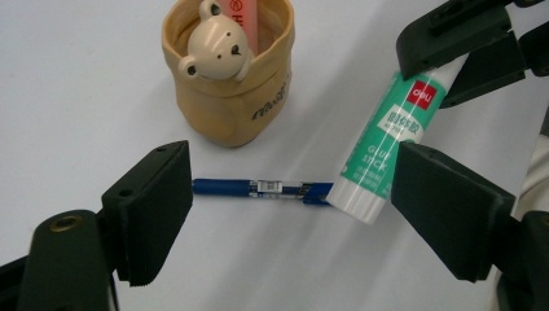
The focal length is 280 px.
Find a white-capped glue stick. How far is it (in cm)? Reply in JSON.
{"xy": [399, 121], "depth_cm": 12.5}
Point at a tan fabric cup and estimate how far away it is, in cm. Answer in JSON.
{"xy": [229, 106], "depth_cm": 16.4}
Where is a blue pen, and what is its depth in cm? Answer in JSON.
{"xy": [275, 189], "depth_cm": 18.8}
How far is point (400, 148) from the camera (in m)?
0.100
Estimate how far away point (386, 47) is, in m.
0.255
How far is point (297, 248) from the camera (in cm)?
18.4
